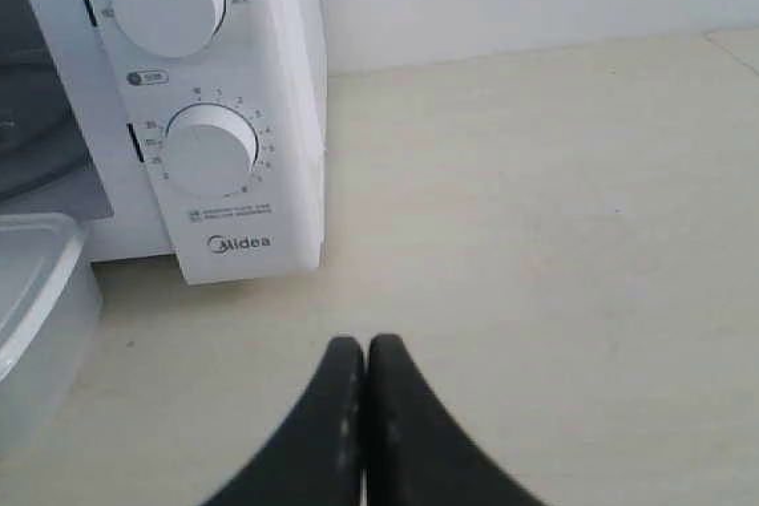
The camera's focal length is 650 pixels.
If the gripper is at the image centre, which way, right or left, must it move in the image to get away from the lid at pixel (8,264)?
Right
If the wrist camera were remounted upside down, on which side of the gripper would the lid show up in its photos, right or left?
Right
